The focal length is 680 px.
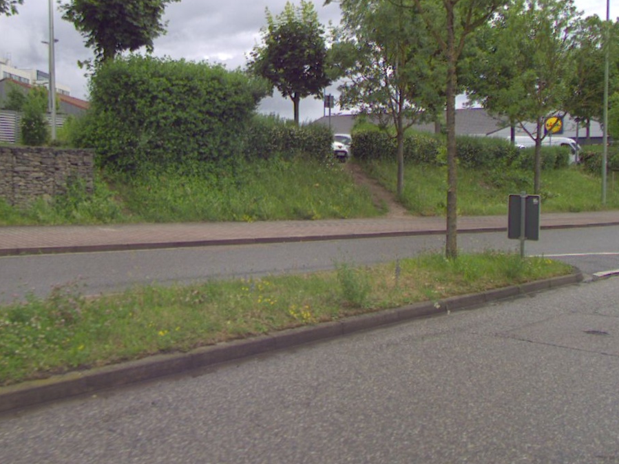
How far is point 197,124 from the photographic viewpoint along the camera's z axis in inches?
705

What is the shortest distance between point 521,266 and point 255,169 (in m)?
10.9

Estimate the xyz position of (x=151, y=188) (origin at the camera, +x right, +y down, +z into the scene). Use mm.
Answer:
(-3806, -1000, 16164)

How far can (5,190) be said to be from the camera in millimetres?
13651

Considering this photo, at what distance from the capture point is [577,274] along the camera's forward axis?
1179cm

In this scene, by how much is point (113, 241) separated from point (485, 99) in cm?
2937

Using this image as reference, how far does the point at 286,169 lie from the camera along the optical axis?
69.5ft

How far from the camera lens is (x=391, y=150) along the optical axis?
26.7 m

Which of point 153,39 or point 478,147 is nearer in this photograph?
point 153,39

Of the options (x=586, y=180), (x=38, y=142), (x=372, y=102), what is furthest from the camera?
(x=586, y=180)

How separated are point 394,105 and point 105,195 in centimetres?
1111

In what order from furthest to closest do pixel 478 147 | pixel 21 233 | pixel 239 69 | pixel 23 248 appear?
1. pixel 478 147
2. pixel 239 69
3. pixel 21 233
4. pixel 23 248

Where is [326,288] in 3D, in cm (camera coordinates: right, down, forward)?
(17, 63, 819)

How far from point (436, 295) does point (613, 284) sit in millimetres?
3939

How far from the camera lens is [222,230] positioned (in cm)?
1411

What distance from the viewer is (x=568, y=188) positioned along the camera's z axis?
116 ft

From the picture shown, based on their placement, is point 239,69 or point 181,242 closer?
point 181,242

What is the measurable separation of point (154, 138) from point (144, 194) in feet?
5.30

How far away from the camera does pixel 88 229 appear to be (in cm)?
1269

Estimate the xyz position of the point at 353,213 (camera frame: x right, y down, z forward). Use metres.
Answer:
(1.22, -0.55, 20.34)

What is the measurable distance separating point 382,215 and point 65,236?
1142 centimetres

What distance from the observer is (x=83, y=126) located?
667 inches

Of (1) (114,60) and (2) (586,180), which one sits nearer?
(1) (114,60)
